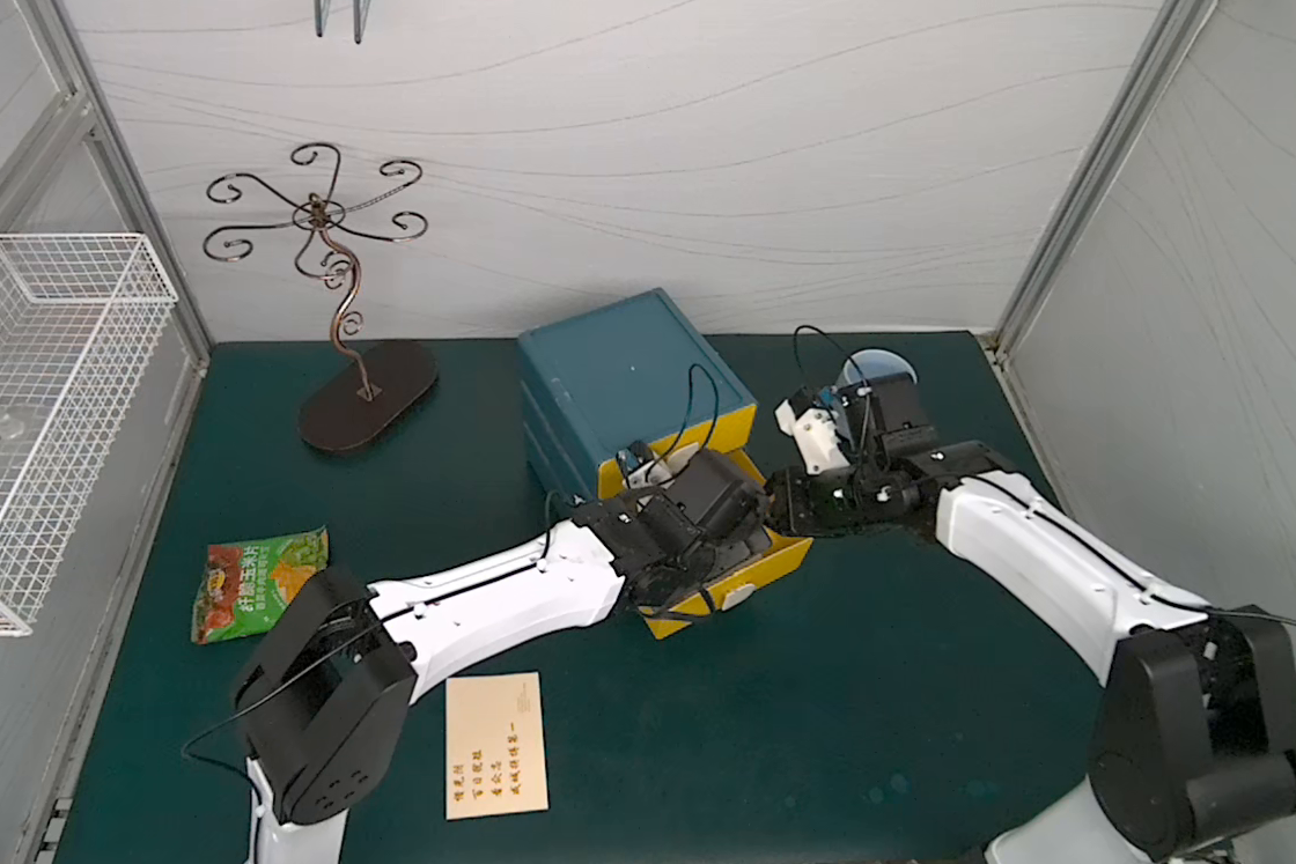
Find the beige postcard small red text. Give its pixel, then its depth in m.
(496, 761), 0.860 m
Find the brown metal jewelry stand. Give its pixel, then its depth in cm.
(358, 411), 113.0 cm
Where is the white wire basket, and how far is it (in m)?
(9, 398), 0.748 m
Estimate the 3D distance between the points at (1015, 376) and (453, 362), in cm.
83.8
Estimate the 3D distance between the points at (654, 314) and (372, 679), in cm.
60.4
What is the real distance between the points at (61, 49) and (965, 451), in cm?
97.4
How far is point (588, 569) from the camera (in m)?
0.583
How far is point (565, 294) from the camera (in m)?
1.176
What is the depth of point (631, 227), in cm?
111.6
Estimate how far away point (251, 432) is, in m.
1.113
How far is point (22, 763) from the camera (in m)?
0.858
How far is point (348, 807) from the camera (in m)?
0.507
